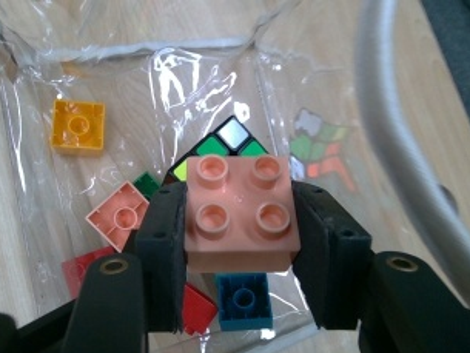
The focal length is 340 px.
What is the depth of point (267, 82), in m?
0.288
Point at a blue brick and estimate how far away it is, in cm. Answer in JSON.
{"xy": [242, 301], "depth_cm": 21.2}
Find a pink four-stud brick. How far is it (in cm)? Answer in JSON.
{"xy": [239, 211], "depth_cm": 9.2}
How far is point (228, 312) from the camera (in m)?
0.206
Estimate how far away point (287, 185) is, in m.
0.097
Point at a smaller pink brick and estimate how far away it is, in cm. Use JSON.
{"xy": [117, 218], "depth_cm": 19.3}
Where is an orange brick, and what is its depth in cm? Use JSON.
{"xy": [77, 125], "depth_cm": 21.9}
